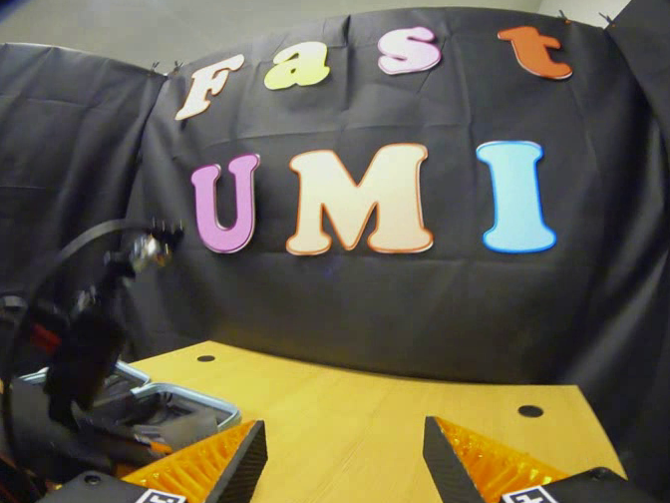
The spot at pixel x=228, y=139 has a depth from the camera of 97.1 centimetres.
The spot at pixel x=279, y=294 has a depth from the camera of 85.9 centimetres.
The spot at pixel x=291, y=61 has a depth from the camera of 94.3 centimetres.
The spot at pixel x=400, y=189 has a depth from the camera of 77.3 centimetres.
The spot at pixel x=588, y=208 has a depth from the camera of 60.5 centimetres.
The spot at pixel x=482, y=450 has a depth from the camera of 9.7 centimetres.
